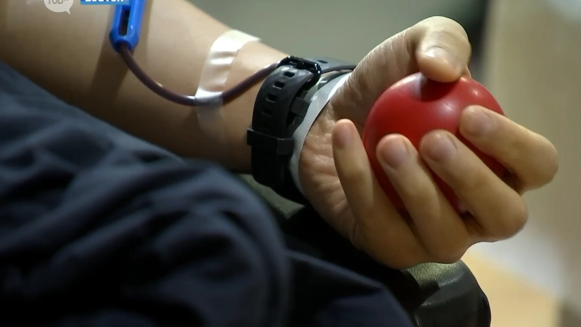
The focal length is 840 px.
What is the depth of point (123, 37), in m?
0.425
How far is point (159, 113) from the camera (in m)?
0.433
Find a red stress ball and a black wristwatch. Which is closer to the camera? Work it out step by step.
Red stress ball: at (424, 117), depth: about 33.8 cm
Black wristwatch: at (284, 119), depth: about 39.4 cm
Depths: 33.8 < 39.4
Closer: red stress ball
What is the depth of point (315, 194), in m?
0.392
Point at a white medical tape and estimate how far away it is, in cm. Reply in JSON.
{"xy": [218, 76], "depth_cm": 43.3}
